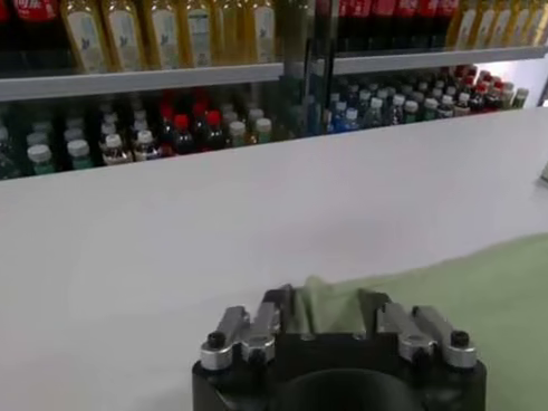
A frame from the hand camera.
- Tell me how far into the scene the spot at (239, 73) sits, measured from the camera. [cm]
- Its depth is about 86 cm.
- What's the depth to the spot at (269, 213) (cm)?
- Approximately 30 cm.
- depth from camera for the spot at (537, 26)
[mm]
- Depth: 1128 mm.
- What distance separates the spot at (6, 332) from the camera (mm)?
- Maybe 208 mm.
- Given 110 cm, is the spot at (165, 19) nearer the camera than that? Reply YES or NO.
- YES
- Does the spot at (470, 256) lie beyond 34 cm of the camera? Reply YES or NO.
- NO
